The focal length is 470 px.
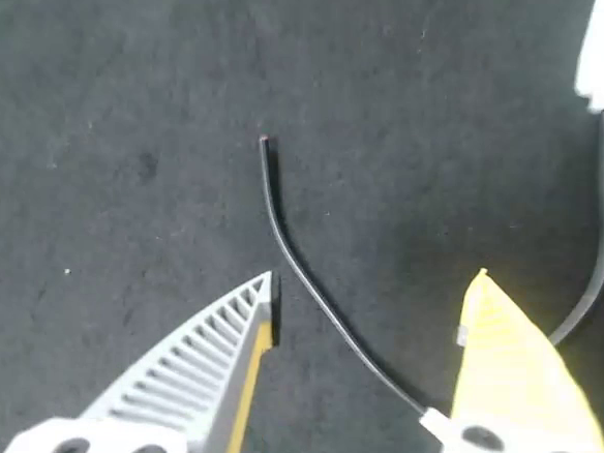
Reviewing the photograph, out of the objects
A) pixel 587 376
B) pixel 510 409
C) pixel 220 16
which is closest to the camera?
pixel 510 409

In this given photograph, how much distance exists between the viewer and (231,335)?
0.340 feet

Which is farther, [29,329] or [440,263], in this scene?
[29,329]

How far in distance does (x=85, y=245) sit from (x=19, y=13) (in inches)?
4.47

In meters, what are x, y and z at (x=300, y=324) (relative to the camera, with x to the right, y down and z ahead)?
(-0.001, 0.039, 0.188)

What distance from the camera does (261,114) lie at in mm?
196

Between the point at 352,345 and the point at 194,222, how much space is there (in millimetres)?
81

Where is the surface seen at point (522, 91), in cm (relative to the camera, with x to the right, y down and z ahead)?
(8.6, -5.2, 18.2)

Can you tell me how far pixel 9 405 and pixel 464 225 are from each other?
8.05 inches

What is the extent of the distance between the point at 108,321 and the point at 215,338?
0.388 ft

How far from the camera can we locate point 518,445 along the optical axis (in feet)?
0.234

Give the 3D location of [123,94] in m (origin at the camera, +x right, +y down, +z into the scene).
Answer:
(-0.078, -0.058, 0.205)

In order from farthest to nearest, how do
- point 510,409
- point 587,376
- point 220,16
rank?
point 220,16
point 587,376
point 510,409

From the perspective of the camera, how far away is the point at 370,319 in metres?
0.185

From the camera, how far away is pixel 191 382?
89mm

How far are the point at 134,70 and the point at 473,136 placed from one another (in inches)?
5.73

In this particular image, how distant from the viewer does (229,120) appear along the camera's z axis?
19.8cm

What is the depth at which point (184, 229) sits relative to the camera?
197 millimetres

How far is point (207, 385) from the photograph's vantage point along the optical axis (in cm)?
8.9

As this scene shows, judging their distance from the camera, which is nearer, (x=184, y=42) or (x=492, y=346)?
(x=492, y=346)

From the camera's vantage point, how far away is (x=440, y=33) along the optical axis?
0.188 m

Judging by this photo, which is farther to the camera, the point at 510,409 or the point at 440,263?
the point at 440,263

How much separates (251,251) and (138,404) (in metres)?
0.111
